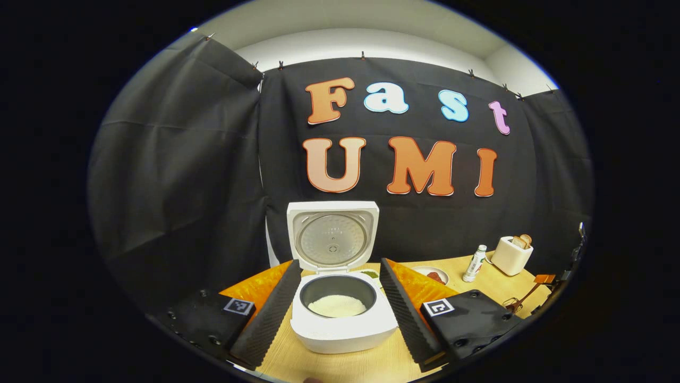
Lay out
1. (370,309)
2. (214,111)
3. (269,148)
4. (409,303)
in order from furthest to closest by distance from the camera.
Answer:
(269,148) > (214,111) > (370,309) > (409,303)

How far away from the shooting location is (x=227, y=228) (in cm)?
66.0

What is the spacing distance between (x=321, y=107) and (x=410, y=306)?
997mm

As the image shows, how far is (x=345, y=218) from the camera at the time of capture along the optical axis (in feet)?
1.460

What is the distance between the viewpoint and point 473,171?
27.11 inches

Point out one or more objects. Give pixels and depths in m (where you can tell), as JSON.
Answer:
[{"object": "chopstick holder", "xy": [512, 305]}, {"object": "rice cooker", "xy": [342, 319], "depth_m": 0.289}, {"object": "bench", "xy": [372, 367]}]

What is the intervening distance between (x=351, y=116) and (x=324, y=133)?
0.179 metres

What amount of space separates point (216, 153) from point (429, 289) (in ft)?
2.716

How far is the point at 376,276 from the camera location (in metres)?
0.658

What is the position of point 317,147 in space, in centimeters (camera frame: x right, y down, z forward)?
(-11.0, -28.1, 86.8)

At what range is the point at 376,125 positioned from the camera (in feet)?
2.581

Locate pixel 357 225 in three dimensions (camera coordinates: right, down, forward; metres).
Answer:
(0.053, 0.101, 0.460)

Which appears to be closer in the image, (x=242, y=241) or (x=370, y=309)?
(x=370, y=309)

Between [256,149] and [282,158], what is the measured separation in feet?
0.604

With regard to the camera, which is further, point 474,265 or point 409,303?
point 474,265

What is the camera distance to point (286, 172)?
0.937 metres

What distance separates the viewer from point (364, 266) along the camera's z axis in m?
0.812

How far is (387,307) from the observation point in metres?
0.327
